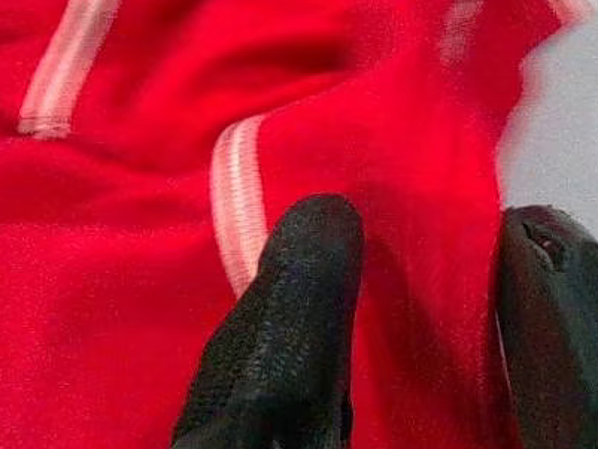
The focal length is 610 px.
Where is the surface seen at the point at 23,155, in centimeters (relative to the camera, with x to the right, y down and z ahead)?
(-10.1, -2.6, 23.7)

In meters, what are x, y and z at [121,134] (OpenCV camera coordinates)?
(-0.066, -0.034, 0.235)

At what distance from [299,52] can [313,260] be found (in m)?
0.17

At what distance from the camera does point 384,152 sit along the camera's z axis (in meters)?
0.10

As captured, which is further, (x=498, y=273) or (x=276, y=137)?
(x=276, y=137)

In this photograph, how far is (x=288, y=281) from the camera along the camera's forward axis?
7.1 cm

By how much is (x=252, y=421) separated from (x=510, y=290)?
0.04 metres

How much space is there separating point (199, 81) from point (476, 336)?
18.1 cm

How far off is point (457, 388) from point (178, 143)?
0.547 feet

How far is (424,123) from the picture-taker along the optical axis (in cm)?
10.8

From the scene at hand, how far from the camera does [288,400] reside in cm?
6.0

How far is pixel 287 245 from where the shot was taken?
7.7 cm

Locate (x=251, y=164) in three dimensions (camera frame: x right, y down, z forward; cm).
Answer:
(-1.0, -1.3, 13.8)

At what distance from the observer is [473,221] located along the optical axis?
0.282ft

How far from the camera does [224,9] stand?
9.93 inches

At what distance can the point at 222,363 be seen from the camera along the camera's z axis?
0.07 metres

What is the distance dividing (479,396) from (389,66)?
0.218 feet

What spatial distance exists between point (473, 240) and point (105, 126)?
0.19 meters

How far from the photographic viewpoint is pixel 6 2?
0.997 ft

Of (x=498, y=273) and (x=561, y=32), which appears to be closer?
(x=498, y=273)

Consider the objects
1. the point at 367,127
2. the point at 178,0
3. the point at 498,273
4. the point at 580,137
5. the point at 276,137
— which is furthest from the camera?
the point at 178,0

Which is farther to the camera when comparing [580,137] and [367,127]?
[580,137]

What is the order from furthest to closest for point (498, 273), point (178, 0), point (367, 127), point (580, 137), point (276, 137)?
point (178, 0) > point (580, 137) > point (276, 137) > point (367, 127) > point (498, 273)
